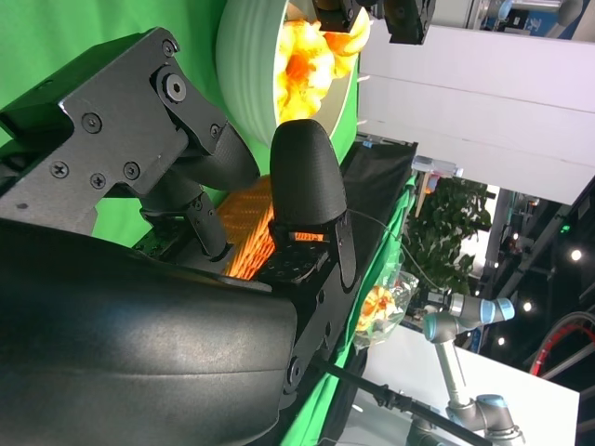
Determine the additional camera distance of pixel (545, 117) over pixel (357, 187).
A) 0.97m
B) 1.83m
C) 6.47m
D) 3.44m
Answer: A) 0.97m
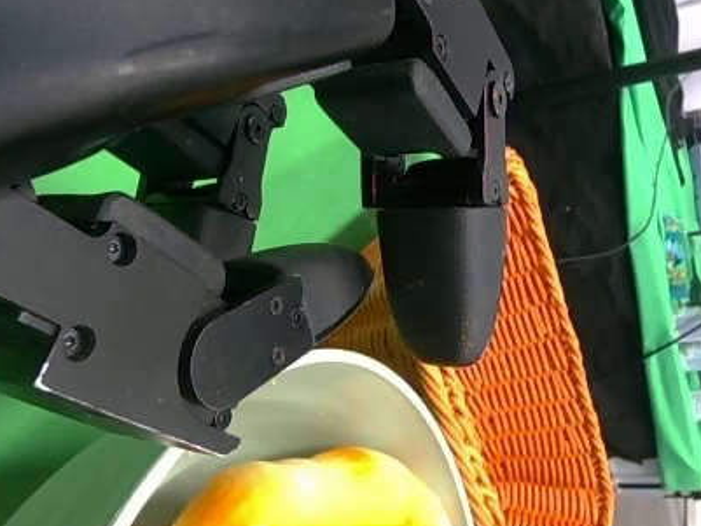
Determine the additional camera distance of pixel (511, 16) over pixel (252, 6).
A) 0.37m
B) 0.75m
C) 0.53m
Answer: B) 0.75m
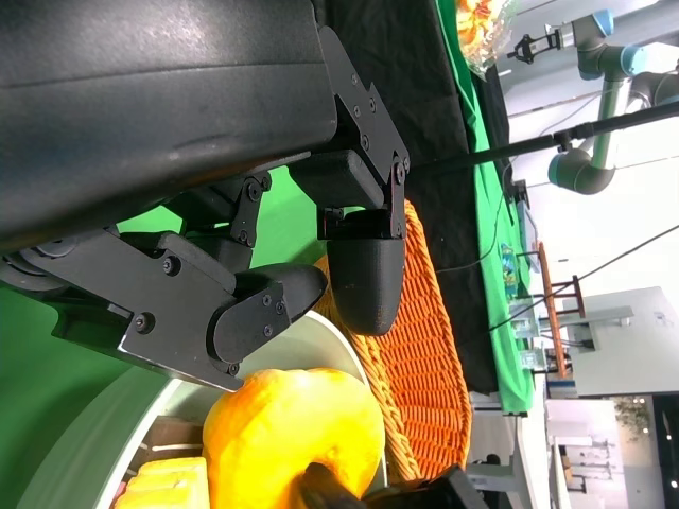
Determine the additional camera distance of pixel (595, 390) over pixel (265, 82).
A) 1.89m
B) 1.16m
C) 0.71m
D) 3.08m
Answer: B) 1.16m
